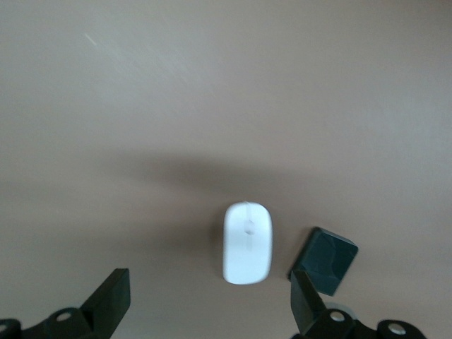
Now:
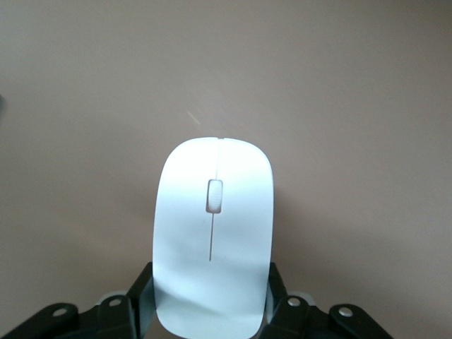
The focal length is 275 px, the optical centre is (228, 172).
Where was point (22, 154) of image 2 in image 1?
out of view
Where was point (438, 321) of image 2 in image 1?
[310, 167]
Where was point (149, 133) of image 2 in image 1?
[59, 65]
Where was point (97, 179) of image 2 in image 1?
[21, 115]
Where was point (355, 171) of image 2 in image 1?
[237, 69]
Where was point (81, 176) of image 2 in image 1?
[5, 115]
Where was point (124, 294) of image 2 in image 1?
on the gripper
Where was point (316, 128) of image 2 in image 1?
[200, 38]
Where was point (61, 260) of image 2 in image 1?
[11, 193]
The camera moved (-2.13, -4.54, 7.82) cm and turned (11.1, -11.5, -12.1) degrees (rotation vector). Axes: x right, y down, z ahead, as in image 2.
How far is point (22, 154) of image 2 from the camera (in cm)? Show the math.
Match in image 1: out of view, so can't triangulate
Depth by eye ~ 26.7 cm
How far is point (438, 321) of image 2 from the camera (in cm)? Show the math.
Match in image 1: (310, 167)
Lens distortion: small
Without the rotation = (310, 167) rotated by (-11.1, 11.5, 12.1) degrees = (370, 248)
Disparity in y = 248 - 321 = -73 px
Pixels from centre = 248 - 172 = 76 px
Depth = (focal length * move down - pixels from centre * move ahead) / disparity = (275 * (-4.54) - 76 * 7.82) / (-73) = (-1248.5 - 594.32) / (-73) = -1842.82 / (-73) = 25.2 cm
